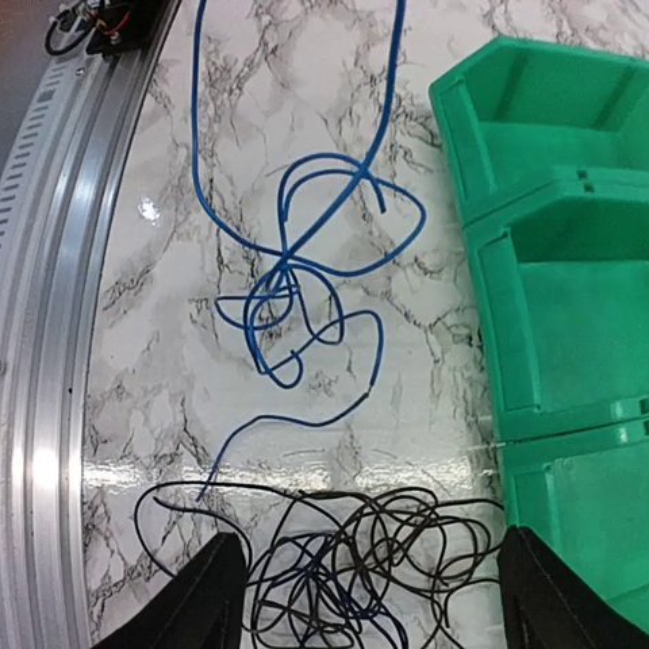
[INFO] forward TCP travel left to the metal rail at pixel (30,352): 6 inches
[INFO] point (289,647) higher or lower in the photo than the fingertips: lower
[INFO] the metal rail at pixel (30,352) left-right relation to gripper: left
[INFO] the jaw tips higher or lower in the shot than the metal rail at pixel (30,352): lower
